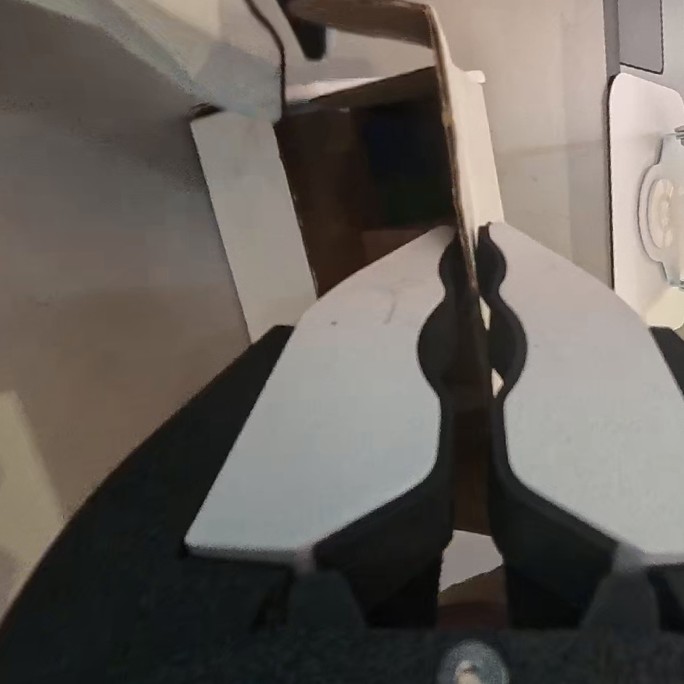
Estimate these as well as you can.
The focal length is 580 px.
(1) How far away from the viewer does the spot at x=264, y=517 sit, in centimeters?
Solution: 7.2 cm
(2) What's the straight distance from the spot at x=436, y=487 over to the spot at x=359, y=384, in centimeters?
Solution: 2.1 cm
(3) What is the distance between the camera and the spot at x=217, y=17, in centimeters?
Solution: 11.4 cm
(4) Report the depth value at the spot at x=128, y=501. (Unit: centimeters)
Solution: 7.8 cm
